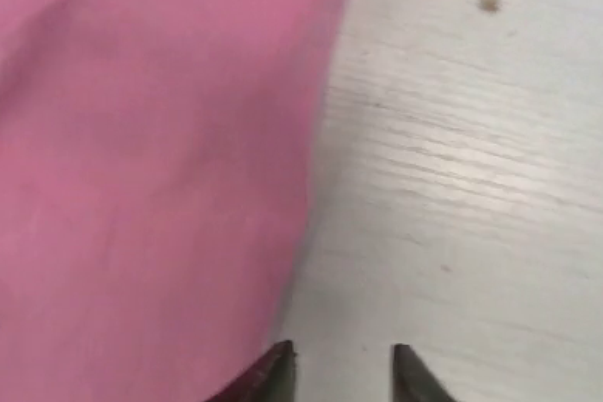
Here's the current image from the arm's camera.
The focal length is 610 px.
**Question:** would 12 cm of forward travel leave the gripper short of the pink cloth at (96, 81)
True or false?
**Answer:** False

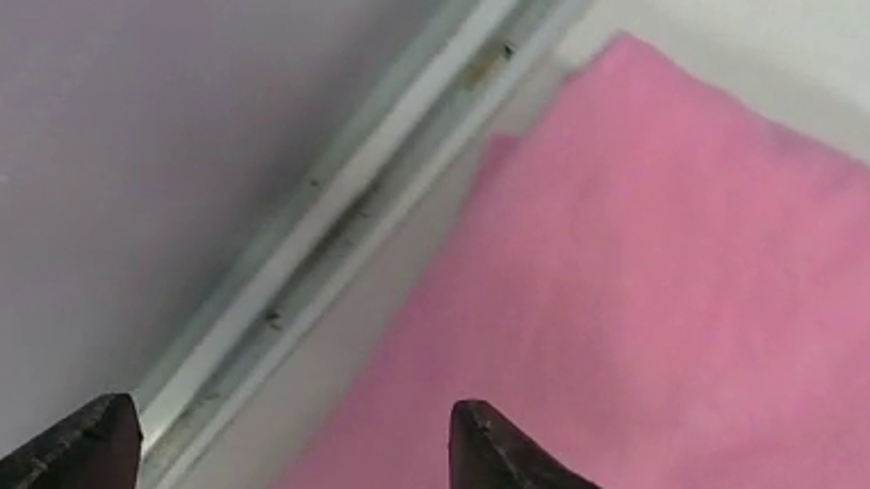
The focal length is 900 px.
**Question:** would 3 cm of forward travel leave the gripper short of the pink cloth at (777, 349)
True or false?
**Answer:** True

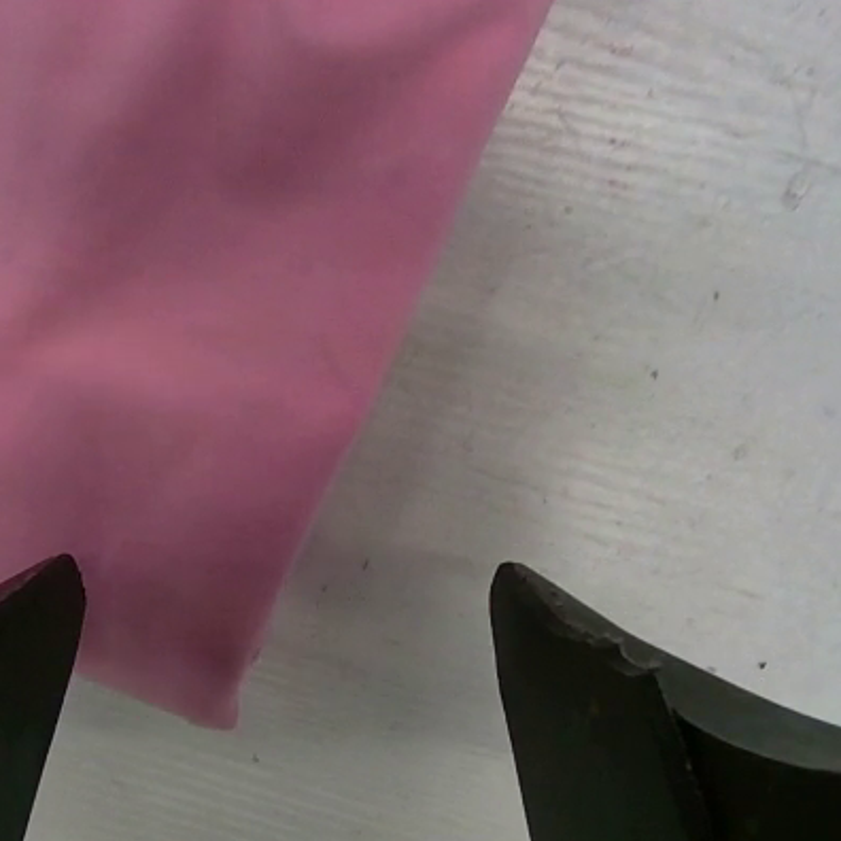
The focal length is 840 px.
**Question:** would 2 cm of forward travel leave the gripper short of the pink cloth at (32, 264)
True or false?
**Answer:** True

